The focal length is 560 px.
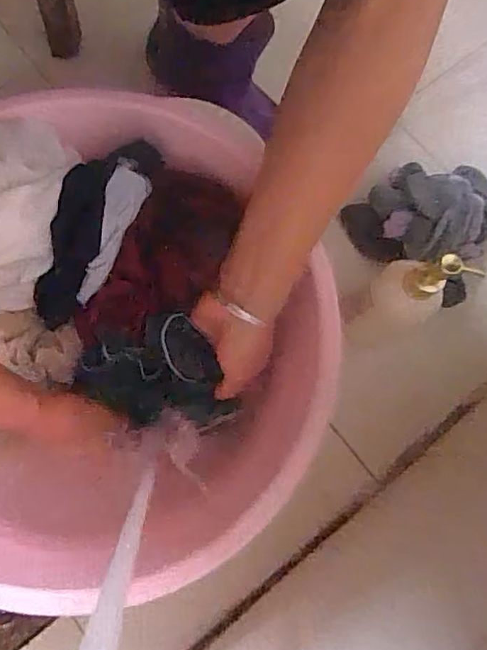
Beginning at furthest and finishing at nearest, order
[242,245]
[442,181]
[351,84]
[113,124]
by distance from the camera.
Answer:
1. [442,181]
2. [113,124]
3. [242,245]
4. [351,84]

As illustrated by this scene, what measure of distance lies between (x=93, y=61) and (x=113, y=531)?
649 mm

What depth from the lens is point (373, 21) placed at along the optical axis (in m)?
0.312

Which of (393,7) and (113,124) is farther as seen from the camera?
(113,124)

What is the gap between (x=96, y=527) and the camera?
453 mm

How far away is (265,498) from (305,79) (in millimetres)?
282

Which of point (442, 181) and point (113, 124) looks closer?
point (113, 124)

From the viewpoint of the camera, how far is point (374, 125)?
34.9 cm

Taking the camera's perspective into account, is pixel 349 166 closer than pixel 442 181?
Yes

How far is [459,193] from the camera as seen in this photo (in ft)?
1.925

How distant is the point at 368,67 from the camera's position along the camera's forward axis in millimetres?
329

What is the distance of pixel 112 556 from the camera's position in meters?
0.443

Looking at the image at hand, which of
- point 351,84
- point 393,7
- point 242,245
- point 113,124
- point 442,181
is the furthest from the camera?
point 442,181

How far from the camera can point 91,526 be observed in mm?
452

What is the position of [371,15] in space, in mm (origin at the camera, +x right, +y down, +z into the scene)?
(69, -173, 311)

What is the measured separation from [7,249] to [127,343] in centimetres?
14.1

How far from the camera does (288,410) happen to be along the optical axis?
0.424 metres

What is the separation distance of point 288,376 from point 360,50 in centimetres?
22.8

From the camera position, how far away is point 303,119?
358mm

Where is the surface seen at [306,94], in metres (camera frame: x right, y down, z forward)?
(0.038, -0.147, 0.351)

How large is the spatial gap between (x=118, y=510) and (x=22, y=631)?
0.164 meters

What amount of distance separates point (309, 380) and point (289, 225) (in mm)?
116

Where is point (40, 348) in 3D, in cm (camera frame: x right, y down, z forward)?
(-18.2, 2.0, 47.9)
